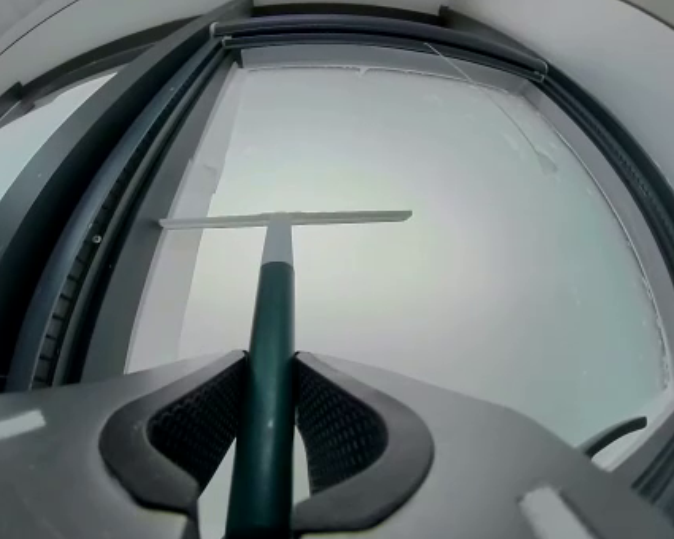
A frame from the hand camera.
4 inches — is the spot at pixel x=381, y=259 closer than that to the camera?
no
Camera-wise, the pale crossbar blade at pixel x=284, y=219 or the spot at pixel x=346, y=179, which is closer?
pale crossbar blade at pixel x=284, y=219
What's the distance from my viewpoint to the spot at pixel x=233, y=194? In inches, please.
9.3
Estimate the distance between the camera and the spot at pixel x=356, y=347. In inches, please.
7.5
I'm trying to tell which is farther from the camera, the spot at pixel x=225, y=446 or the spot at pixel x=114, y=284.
spot at pixel x=114, y=284
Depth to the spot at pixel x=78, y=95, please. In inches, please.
11.8
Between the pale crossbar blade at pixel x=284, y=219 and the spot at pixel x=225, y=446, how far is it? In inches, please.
5.2
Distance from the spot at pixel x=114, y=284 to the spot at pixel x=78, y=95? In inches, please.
28.1
